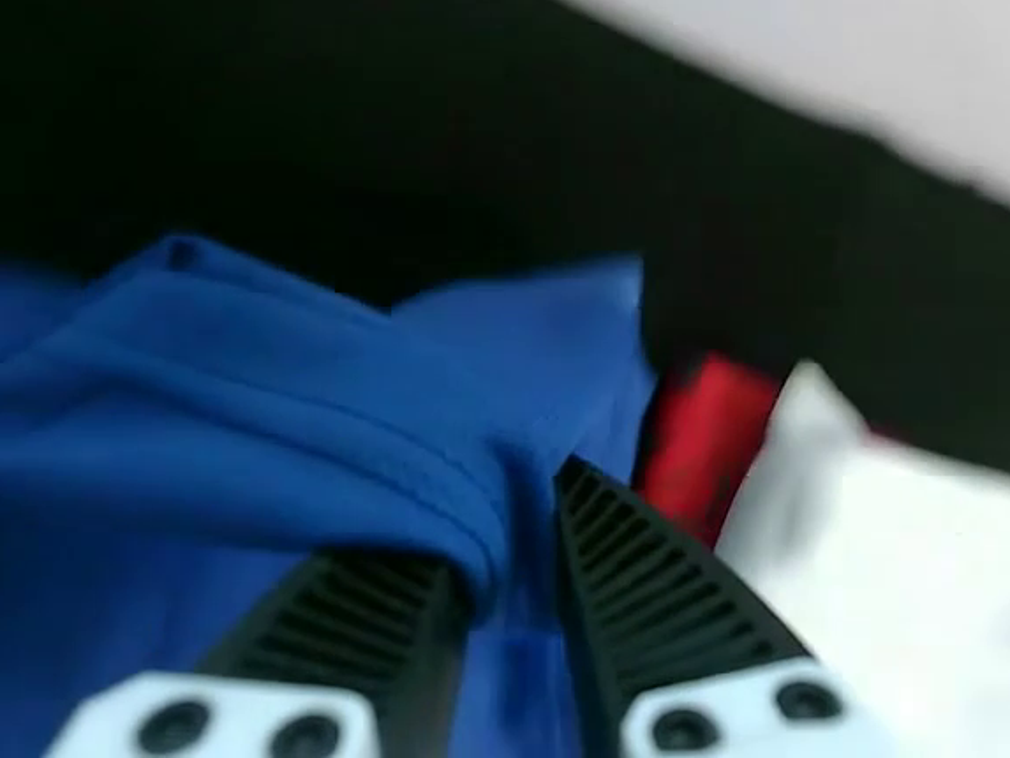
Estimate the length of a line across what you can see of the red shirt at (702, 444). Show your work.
Actual size ≈ 3.1 cm
Opposite edges: (653, 422), (749, 466)
Apparent size = √((749 - 653)² + (466 - 422)²) = 106 px
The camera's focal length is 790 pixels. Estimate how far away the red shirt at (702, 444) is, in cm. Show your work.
Distance = focal length × actual size / apparent size = 790 × 3.1 / 106 = 23.1 cm
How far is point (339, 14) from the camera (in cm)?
27.2
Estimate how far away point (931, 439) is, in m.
0.271
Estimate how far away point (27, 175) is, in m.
0.234
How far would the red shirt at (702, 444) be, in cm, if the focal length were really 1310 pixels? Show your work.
Distance = focal length × actual size / apparent size = 1310 × 3.1 / 106 = 38.3 cm
